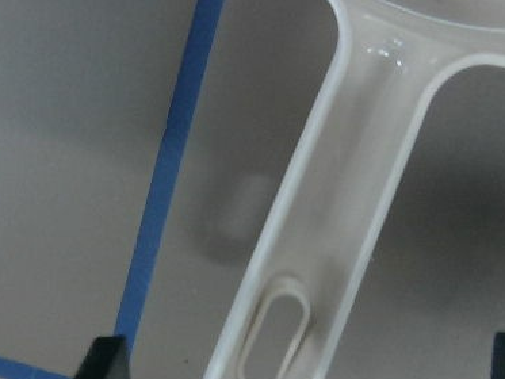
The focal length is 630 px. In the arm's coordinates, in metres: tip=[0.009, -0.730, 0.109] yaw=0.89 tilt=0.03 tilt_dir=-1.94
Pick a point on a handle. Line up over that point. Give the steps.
Handle: pixel (260, 363)
Going straight down, the gripper lands at: (308, 307)
Offset right in the picture ≈ -0.019 m
Offset up in the picture ≈ -0.056 m
Picture right, in the arm's axes = (cos(yaw), sin(yaw)) = (cos(0.89), sin(0.89)) = (0.629, 0.777)
Picture up, in the arm's axes = (-sin(yaw), cos(yaw)) = (-0.777, 0.629)
Move = offset right · picture right + offset up · picture up = -0.019 · (0.629, 0.777) + (-0.056) · (-0.777, 0.629) = (0.032, -0.050) m
Target = tip + move = (0.009, -0.730) + (0.032, -0.050) = (0.041, -0.780) m
Distance to move = √(0.032² + (-0.050)²) = 0.059 m
Lined up already (within 0.02 m)? 0.059 ≥ 0.02, so no
